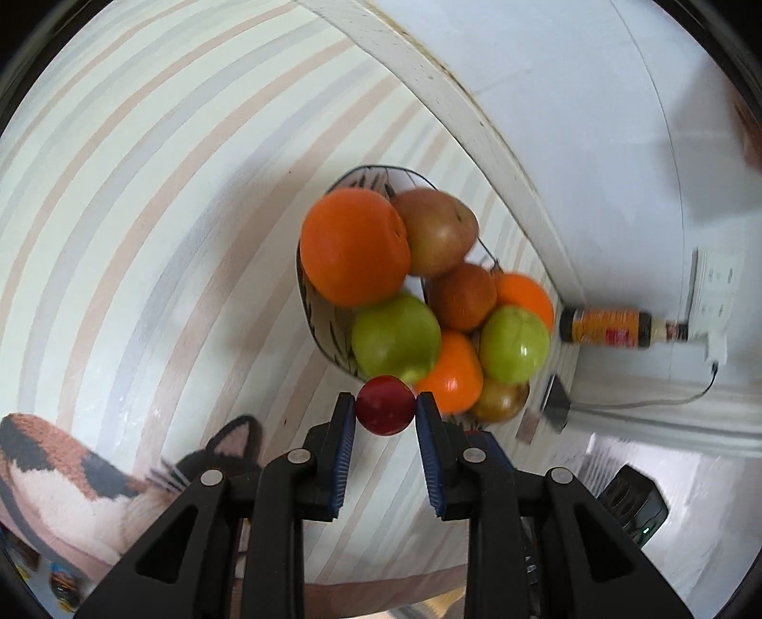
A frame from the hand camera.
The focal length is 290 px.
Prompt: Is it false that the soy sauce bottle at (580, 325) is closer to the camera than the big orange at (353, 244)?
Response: yes

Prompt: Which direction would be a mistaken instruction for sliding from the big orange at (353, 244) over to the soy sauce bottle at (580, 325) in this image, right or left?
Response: left

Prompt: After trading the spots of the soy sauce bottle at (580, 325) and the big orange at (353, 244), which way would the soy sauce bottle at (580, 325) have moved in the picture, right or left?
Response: left

